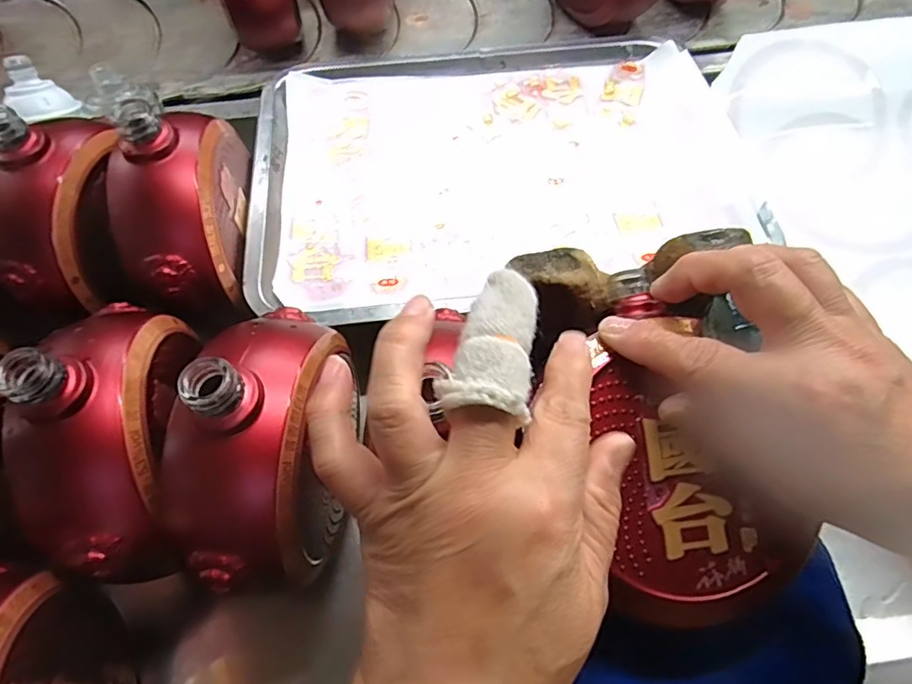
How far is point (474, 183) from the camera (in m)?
0.394
